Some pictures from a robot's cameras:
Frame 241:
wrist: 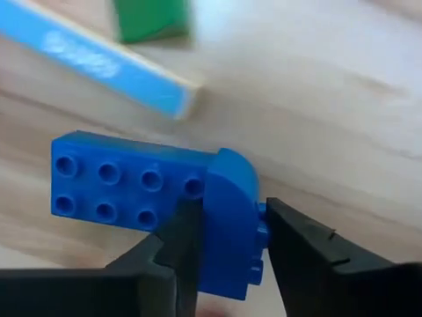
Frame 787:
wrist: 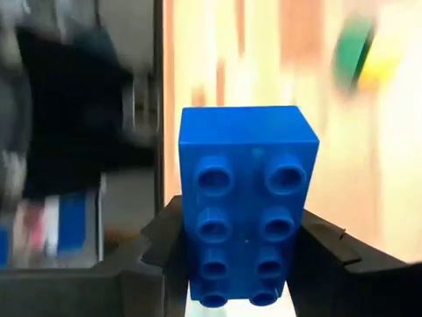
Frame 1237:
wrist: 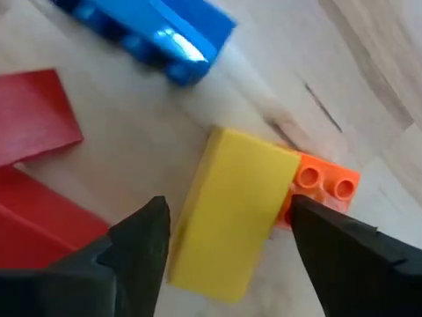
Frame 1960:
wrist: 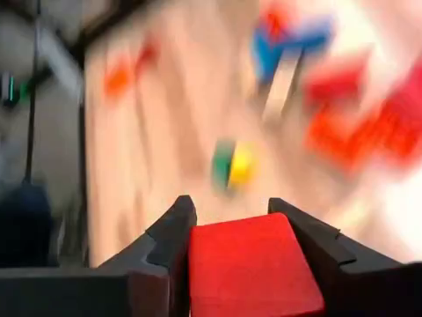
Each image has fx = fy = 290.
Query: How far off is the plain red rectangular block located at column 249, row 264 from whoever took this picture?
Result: 7.0 cm
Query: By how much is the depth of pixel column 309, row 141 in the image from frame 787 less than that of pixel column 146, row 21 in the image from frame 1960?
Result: 51.0 cm
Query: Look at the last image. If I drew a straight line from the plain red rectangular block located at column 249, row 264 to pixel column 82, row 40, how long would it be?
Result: 70.0 cm
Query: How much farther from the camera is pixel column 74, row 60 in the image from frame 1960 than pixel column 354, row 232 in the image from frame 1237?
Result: 53.2 cm
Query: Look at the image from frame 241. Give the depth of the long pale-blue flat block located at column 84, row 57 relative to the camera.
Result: 9.9 cm
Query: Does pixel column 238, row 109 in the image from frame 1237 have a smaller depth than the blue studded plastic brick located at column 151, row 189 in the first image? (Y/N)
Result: N
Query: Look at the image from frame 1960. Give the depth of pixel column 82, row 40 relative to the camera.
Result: 63.5 cm
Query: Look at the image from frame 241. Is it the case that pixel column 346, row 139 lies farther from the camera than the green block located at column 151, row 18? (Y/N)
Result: Y
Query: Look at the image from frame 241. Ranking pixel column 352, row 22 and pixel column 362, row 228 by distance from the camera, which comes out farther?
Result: pixel column 362, row 228
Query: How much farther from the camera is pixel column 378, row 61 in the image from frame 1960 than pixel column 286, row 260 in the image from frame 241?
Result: 24.2 cm
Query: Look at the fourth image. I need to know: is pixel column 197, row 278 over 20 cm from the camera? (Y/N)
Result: N
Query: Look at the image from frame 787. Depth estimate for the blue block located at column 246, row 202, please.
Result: 7.5 cm
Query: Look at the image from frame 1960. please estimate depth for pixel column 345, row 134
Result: 31.0 cm
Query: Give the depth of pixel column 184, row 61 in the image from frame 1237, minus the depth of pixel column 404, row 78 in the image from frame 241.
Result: -2.8 cm
